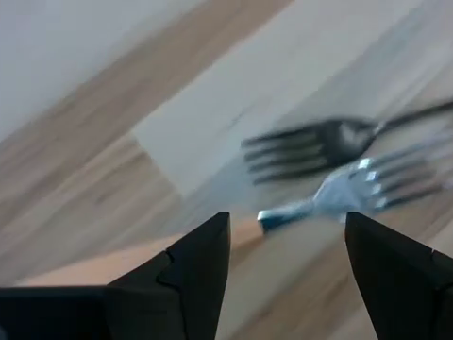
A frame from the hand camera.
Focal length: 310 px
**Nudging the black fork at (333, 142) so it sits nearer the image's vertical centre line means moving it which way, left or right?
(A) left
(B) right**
(A) left

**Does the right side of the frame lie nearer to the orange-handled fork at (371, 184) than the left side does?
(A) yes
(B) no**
(A) yes

